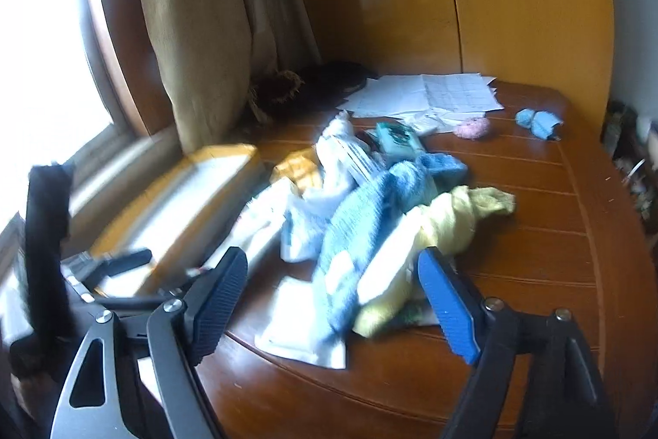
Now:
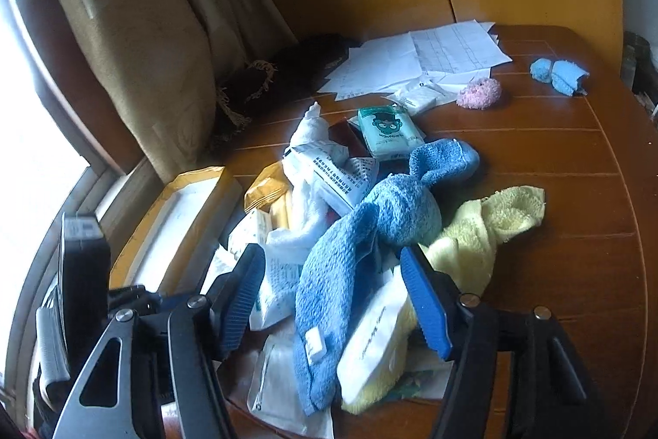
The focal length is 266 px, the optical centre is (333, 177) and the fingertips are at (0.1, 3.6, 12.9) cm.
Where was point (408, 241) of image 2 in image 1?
[416, 201]
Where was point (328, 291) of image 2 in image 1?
[358, 226]
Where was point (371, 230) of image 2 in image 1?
[392, 189]
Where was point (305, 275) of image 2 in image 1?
[337, 215]
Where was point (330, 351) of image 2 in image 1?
[356, 270]
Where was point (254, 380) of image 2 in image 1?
[267, 315]
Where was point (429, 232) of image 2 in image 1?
[430, 199]
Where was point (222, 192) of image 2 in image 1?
[250, 167]
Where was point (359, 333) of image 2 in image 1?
[380, 254]
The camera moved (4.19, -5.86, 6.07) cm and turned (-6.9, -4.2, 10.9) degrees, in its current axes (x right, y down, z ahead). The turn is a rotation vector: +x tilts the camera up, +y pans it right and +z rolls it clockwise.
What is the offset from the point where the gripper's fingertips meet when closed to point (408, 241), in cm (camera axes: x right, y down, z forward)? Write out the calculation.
Match in image 1: (416, 201)
Lens distortion: small
With the camera's turn undone = (416, 201) rotated by (6.9, 4.2, -10.9) degrees = (438, 151)
Shift in y = 151 - 241 = -90 px
Pixels from centre = 151 - 177 = -26 px
Depth = (focal length * move down - pixels from centre * move ahead) / shift = (266 * (-5.86) - (-26) * 6.07) / (-90) = (-1558.76 - (-157.82)) / (-90) = -1400.94 / (-90) = 15.6 cm
Right of the camera ~ 4.6 cm
Down from the camera ~ 3.9 cm
Offset = (right, down, depth) - fingertips = (4.6, 3.9, 15.6) - (0.1, 3.6, 12.9) = (4.5, 0.3, 2.7) cm
Between the fingers? no
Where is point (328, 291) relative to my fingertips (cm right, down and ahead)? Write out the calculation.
Match in image 1: (358, 226)
Lens distortion: small
With the camera's turn undone = (358, 226) rotated by (6.9, 4.2, -10.9) degrees = (383, 187)
Shift in y = 187 - 291 = -104 px
Pixels from centre = 187 - 177 = 10 px
Depth = (focal length * move down - pixels from centre * move ahead) / shift = (266 * (-5.86) - 10 * 6.07) / (-104) = (-1558.76 - 60.7) / (-104) = -1619.46 / (-104) = 15.6 cm
Right of the camera ~ -0.3 cm
Down from the camera ~ 7.2 cm
Offset = (right, down, depth) - fingertips = (-0.3, 7.2, 15.6) - (0.1, 3.6, 12.9) = (-0.4, 3.6, 2.7) cm
Between the fingers? no
